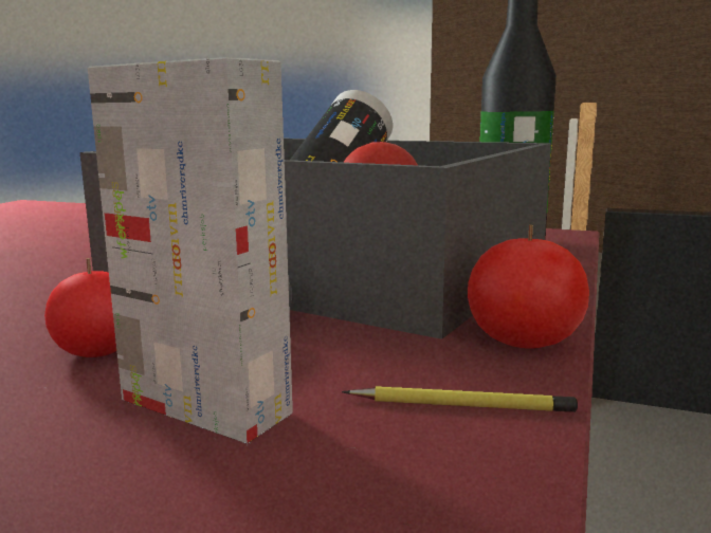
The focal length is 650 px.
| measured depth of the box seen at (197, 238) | 30.6 cm |
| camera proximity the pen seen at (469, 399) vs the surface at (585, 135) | the pen seen at (469, 399) |
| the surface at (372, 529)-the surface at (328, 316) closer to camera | the surface at (372, 529) |
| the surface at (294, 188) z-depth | 49.8 cm |
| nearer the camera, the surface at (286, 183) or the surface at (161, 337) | the surface at (161, 337) |
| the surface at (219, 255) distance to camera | 30.1 cm |
